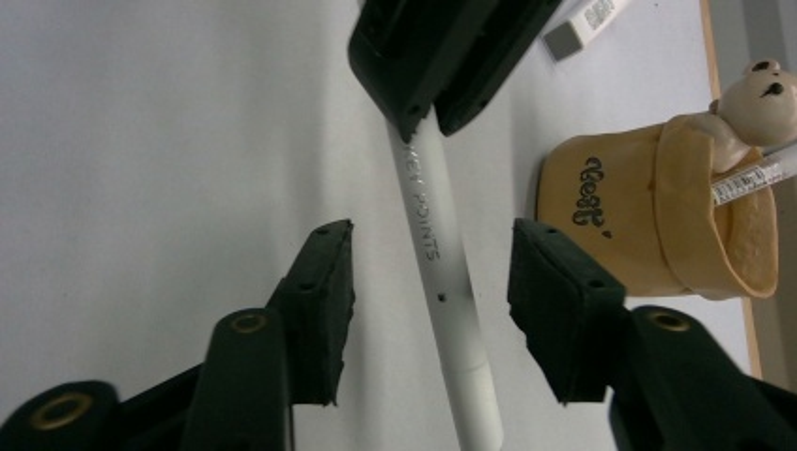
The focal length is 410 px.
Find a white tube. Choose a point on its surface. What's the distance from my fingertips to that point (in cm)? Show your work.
Where the fingertips would meet: at (430, 249), depth ≈ 11.2 cm
White tube: at (421, 170), depth ≈ 9.9 cm
Ahead = object depth − fingertip depth = 9.9 − 11.2 = -1.3 cm
Right of the fingertips ≈ -0.3 cm
Down from the fingertips ≈ -2.0 cm
Straight-line distance = √(ahead² + right² + down²) = √((-1.3)² + (-0.3)² + (-2.0)²) = 2.4 cm
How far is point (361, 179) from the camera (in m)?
0.155
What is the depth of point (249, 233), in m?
0.128
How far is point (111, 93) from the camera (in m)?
0.113
